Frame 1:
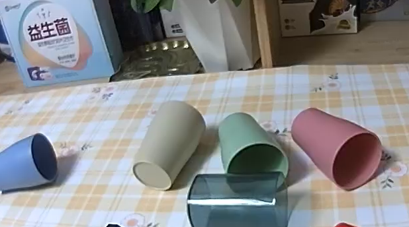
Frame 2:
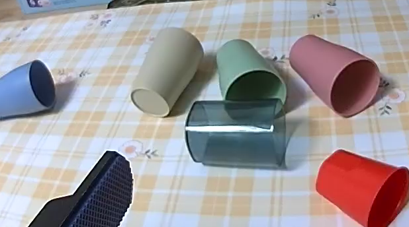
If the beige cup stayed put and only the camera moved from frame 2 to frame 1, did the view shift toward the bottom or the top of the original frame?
the top
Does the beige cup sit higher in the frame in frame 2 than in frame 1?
yes
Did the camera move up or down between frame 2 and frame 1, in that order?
up
